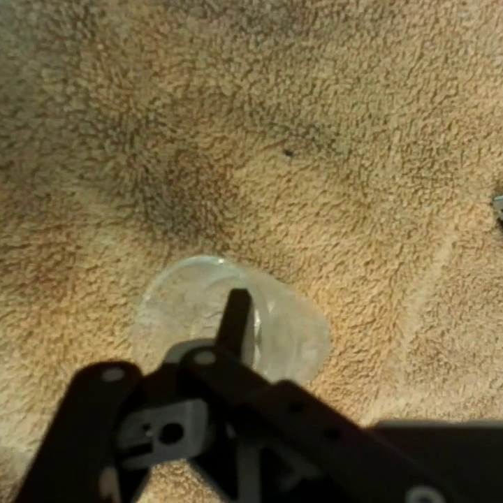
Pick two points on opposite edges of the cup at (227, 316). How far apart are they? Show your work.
Physical size ≈ 8.0 cm
Endpoints: (139, 305), (328, 329)
Size in the image = √((328 - 139)² + (329 - 305)²) = 191 px
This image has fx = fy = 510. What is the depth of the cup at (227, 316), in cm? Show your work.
Distance = focal length × physical size / size in the image = 510 × 8.0 / 191 = 21.4 cm
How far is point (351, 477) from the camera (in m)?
0.073
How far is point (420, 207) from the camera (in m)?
0.224
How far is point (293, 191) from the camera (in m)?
0.201
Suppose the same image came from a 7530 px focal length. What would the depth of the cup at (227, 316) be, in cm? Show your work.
Distance = focal length × physical size / size in the image = 7530 × 8.0 / 191 = 315.4 cm
